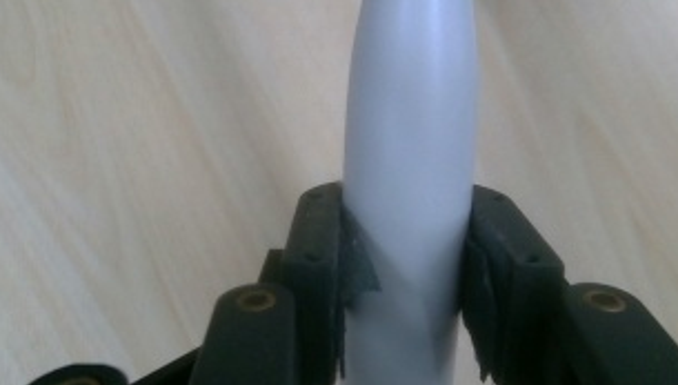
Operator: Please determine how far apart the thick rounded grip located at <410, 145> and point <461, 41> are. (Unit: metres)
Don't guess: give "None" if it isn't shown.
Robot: 0.019
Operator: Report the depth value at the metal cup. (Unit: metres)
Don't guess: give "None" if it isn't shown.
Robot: None
